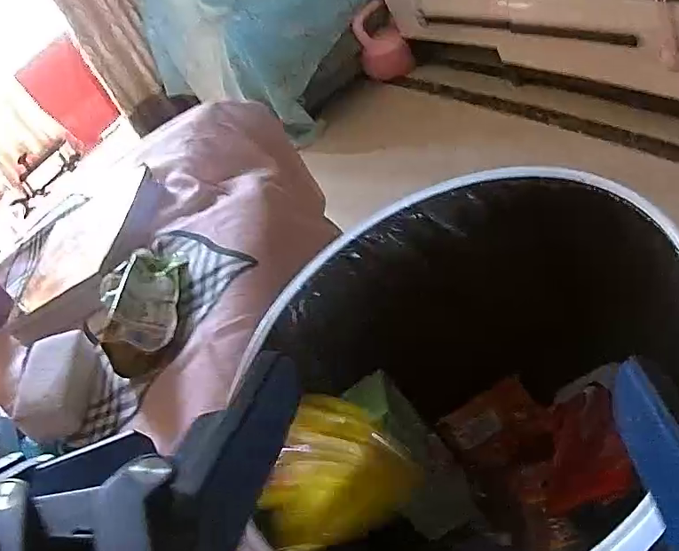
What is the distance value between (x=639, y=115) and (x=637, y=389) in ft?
3.454

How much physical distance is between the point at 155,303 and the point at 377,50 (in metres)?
1.385

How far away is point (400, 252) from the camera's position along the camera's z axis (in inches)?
10.68

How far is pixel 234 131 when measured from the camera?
0.613 meters

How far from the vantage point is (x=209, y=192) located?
1.567 ft

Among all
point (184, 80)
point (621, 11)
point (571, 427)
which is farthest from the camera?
point (184, 80)

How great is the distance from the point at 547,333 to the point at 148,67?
2.293 metres

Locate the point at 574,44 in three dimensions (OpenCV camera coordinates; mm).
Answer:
(459, -460, 946)

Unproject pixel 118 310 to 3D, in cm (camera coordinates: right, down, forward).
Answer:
(-14.4, 2.5, 33.3)

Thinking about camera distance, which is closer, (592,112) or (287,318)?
(287,318)

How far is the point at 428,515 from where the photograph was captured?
238 millimetres

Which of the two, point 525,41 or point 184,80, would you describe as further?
point 184,80

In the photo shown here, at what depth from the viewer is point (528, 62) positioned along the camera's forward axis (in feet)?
3.656

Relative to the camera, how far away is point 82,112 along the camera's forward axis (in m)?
3.057

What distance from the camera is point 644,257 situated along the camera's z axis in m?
0.187

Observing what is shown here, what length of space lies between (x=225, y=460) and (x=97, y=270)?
383 mm

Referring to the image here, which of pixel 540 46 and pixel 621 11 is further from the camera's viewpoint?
pixel 540 46

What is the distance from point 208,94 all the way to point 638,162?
1.522m

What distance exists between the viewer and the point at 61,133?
3.080 meters

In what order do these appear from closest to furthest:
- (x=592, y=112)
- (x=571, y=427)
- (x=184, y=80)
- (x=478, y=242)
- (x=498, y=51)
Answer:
(x=571, y=427) → (x=478, y=242) → (x=592, y=112) → (x=498, y=51) → (x=184, y=80)

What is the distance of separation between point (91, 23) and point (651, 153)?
2.130 m

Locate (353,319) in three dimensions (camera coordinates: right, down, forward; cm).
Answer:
(0.7, 2.3, 27.9)

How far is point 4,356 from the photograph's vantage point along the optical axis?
487 millimetres
